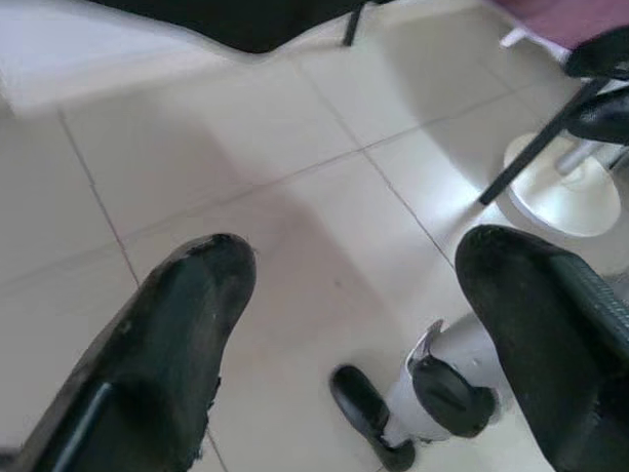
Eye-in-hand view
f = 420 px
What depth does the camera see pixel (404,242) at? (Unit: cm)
86.9
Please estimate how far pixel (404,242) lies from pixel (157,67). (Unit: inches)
26.6
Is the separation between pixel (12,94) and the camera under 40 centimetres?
No.
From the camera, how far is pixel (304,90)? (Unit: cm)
101.2
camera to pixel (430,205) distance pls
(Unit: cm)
91.4
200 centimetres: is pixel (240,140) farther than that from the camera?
No.
